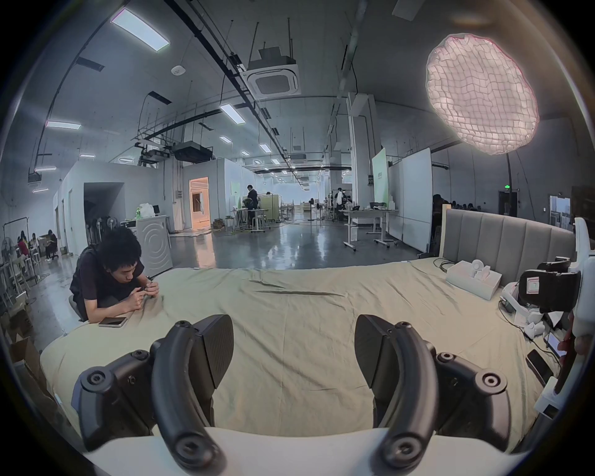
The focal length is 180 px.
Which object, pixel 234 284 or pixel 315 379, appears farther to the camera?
pixel 234 284

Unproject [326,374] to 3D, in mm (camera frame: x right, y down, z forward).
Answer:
(66, 313, 323)

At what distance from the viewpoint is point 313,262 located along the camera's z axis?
264.5 cm

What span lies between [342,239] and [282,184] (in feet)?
13.995

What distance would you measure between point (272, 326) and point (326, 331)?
0.173 m

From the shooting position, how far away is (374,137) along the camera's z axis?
17.031ft

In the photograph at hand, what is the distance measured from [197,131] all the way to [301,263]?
678.6cm

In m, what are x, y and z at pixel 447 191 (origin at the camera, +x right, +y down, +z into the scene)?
(6.443, -2.047, 5.599)

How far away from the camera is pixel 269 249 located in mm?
3537

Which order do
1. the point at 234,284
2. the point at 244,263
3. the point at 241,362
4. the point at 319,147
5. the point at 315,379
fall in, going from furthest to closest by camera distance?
the point at 319,147
the point at 244,263
the point at 234,284
the point at 241,362
the point at 315,379

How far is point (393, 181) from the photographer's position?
3635 mm

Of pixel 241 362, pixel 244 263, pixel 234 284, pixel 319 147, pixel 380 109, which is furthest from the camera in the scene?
pixel 319 147

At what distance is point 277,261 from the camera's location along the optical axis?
280.8 cm

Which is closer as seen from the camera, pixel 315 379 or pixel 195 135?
pixel 315 379

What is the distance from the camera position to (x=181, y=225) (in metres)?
6.477

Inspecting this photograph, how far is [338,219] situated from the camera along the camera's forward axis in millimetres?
6771

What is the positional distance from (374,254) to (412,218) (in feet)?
3.526

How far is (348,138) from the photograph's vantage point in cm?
634.6

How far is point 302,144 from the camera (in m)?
7.254

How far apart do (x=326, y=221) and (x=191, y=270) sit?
20.081 feet

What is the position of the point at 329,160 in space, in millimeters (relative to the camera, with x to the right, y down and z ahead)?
(1361, -3350, 6928)

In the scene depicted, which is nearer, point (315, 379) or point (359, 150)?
point (315, 379)

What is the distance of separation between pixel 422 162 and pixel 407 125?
5027mm
